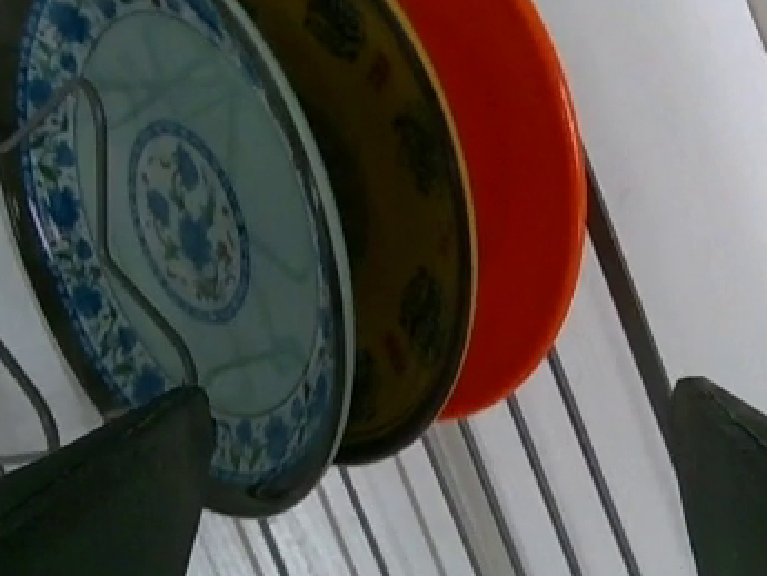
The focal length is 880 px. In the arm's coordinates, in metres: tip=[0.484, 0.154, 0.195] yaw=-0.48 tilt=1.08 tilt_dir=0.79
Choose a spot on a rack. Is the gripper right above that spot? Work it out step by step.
Rack: pixel (501, 508)
Going straight down, the gripper lands at: (340, 405)
Offset right in the image ≈ 0.109 m
Offset up in the image ≈ -0.040 m
Image right, in the arm's axes = (cos(yaw), sin(yaw)) = (cos(-0.48), sin(-0.48)) = (0.887, -0.462)
Image up, in the arm's axes = (-sin(yaw), cos(yaw)) = (0.462, 0.887)
Move = offset right × image right + offset up × image up = 0.109 × (0.887, -0.462) + (-0.040) × (0.462, 0.887) = (0.078, -0.086) m
Goal = tip + move = (0.484, 0.154) + (0.078, -0.086) = (0.562, 0.068) m
Length of the move = √(0.078² + (-0.086)²) = 0.116 m
Lined up (within 0.02 m)? 0.116 ≥ 0.02, so no
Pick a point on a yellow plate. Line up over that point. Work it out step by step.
Yellow plate: pixel (401, 196)
Going straight down, the gripper lands at: (340, 405)
Offset right in the image ≈ 0.017 m
Offset up in the image ≈ 0.049 m
Image right, in the arm's axes = (cos(yaw), sin(yaw)) = (cos(-0.48), sin(-0.48)) = (0.887, -0.462)
Image up, in the arm's axes = (-sin(yaw), cos(yaw)) = (0.462, 0.887)
Move = offset right × image right + offset up × image up = 0.017 × (0.887, -0.462) + 0.049 × (0.462, 0.887) = (0.038, 0.036) m
Goal = tip + move = (0.484, 0.154) + (0.038, 0.036) = (0.522, 0.190) m
Length of the move = √(0.038² + 0.036²) = 0.052 m
Lined up already (within 0.02 m)? 0.052 ≥ 0.02, so no
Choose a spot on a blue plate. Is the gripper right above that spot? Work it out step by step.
Blue plate: pixel (178, 230)
Going straight down, the gripper lands at: (340, 405)
Offset right in the image ≈ -0.027 m
Offset up in the image ≈ 0.045 m
Image right, in the arm's axes = (cos(yaw), sin(yaw)) = (cos(-0.48), sin(-0.48)) = (0.887, -0.462)
Image up, in the arm's axes = (-sin(yaw), cos(yaw)) = (0.462, 0.887)
Move = offset right × image right + offset up × image up = -0.027 × (0.887, -0.462) + 0.045 × (0.462, 0.887) = (-0.003, 0.052) m
Goal = tip + move = (0.484, 0.154) + (-0.003, 0.052) = (0.481, 0.206) m
Length of the move = √((-0.003)² + 0.052²) = 0.052 m
Lined up (within 0.02 m)? 0.052 ≥ 0.02, so no
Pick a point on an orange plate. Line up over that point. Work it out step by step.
Orange plate: pixel (501, 107)
Going straight down, the gripper lands at: (340, 405)
Offset right in the image ≈ 0.030 m
Offset up in the image ≈ 0.065 m
Image right, in the arm's axes = (cos(yaw), sin(yaw)) = (cos(-0.48), sin(-0.48)) = (0.887, -0.462)
Image up, in the arm's axes = (-sin(yaw), cos(yaw)) = (0.462, 0.887)
Move = offset right × image right + offset up × image up = 0.030 × (0.887, -0.462) + 0.065 × (0.462, 0.887) = (0.057, 0.044) m
Goal = tip + move = (0.484, 0.154) + (0.057, 0.044) = (0.541, 0.198) m
Length of the move = √(0.057² + 0.044²) = 0.072 m
Lined up already (within 0.02 m)? 0.072 ≥ 0.02, so no
